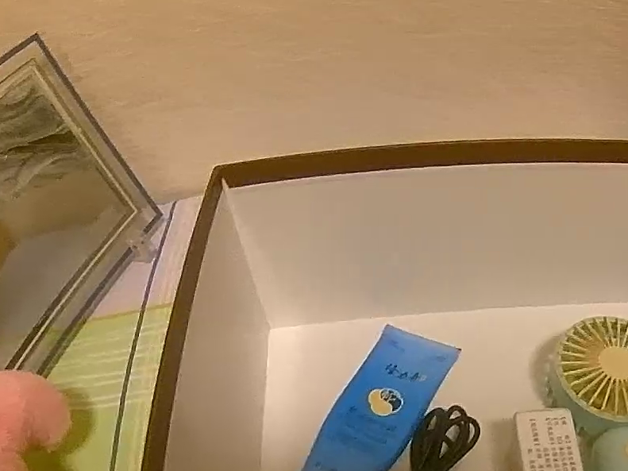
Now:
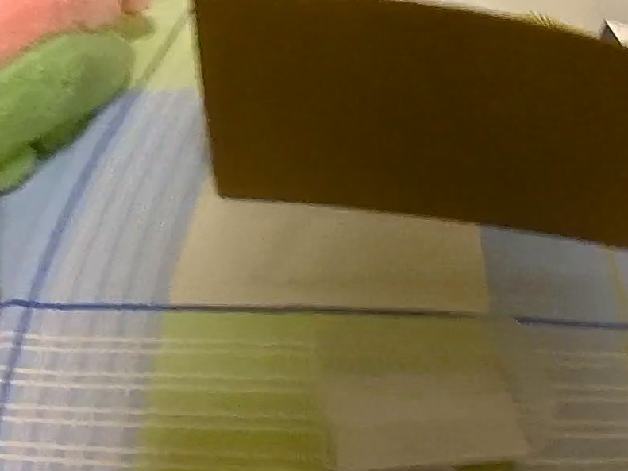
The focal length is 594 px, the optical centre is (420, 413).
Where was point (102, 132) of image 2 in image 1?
out of view
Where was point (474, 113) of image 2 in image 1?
out of view
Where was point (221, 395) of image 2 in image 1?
out of view
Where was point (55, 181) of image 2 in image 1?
out of view
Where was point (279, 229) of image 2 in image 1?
out of view
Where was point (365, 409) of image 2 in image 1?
out of view
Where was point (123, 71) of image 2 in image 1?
out of view
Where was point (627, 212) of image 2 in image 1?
out of view
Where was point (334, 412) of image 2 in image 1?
out of view
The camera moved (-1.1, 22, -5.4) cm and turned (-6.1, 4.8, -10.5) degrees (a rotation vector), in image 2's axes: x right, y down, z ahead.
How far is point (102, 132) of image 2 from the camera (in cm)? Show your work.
Match in image 1: out of view, so can't triangulate
Estimated depth ≈ 28.5 cm
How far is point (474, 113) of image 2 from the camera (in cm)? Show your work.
Match in image 1: out of view, so can't triangulate
Estimated depth ≈ 22.4 cm
